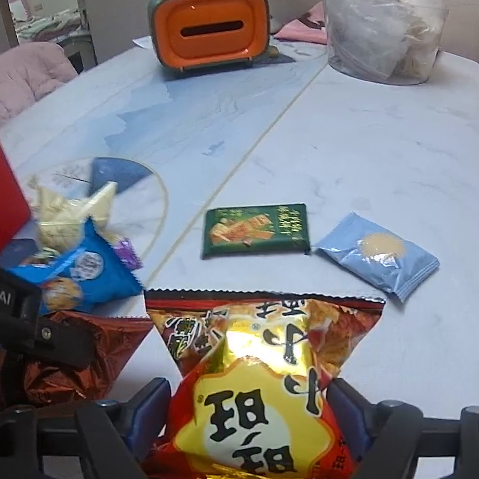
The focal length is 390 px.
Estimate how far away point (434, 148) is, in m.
0.399
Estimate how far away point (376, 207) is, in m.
0.332
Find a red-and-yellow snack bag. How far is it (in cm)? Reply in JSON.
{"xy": [253, 399], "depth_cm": 11.0}
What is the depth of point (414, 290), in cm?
27.2
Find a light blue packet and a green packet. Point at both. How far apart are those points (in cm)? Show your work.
Light blue packet: at (379, 258), depth ≈ 27.2 cm
Green packet: at (256, 229), depth ≈ 30.2 cm
Difference in the image plane ≈ 9.2 cm
Depth difference = 30.2 − 27.2 = 3.0 cm
Total distance = √(difference in the image plane² + depth difference²) = √(9.2² + 3.0²) = 9.7 cm
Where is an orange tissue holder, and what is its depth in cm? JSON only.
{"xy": [209, 33], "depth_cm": 51.2}
